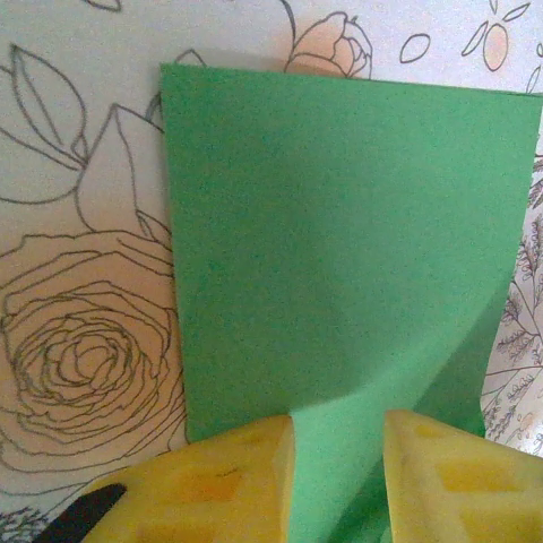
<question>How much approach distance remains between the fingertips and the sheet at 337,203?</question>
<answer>Looks like 0.8 centimeters.</answer>
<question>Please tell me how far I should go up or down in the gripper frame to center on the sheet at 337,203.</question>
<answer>It's 4.8 centimeters up in the gripper's frame.</answer>
